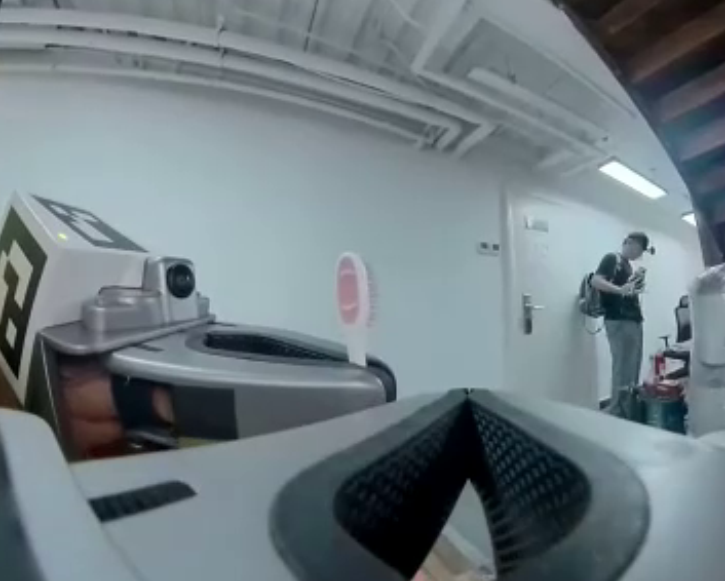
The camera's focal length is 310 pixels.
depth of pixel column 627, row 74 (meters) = 0.97
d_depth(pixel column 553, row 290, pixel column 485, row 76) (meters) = 0.98
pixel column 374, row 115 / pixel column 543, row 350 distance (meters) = 2.36
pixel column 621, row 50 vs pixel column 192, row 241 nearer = pixel column 621, row 50
